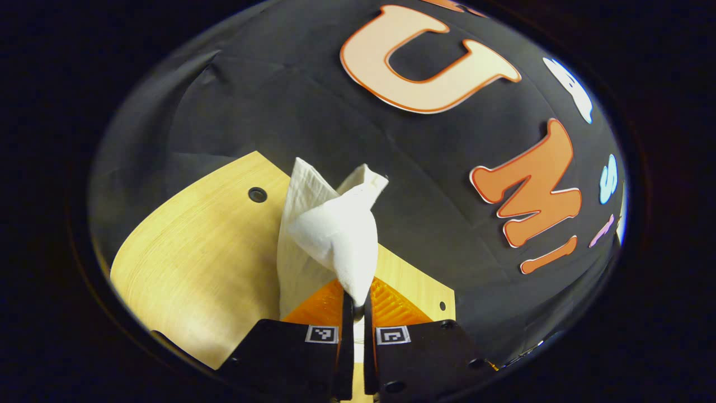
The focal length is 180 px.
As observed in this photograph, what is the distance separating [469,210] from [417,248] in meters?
0.28

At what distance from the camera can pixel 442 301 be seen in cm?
67.0

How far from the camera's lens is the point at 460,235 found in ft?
1.60

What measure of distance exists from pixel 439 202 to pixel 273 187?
0.50 m

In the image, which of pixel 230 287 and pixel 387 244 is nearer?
pixel 230 287

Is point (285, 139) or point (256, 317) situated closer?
point (256, 317)

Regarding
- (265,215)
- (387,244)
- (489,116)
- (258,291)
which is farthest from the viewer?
(387,244)

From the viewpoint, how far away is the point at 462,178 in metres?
0.37

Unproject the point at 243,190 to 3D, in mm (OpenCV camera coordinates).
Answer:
(-331, -46, 442)

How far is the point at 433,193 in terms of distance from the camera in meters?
0.43

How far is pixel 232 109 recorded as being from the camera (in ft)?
1.20

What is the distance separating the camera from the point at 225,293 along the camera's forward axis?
243 mm

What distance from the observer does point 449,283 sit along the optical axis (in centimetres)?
73.9

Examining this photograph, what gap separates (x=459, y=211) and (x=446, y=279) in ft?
1.65

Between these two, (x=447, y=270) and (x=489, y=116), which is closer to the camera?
(x=489, y=116)

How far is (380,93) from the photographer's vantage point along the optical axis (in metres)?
0.30

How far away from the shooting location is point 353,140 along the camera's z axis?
403 millimetres

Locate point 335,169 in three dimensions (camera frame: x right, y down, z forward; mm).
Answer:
(-62, -111, 492)

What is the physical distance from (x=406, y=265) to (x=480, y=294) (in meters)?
0.50

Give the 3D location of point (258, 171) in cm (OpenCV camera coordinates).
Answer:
(-33.2, -12.6, 52.6)

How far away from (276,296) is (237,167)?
1.469 feet

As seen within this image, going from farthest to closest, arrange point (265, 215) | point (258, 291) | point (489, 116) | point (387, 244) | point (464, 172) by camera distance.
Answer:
point (387, 244), point (265, 215), point (464, 172), point (258, 291), point (489, 116)

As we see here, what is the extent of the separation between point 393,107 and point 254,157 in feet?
1.66
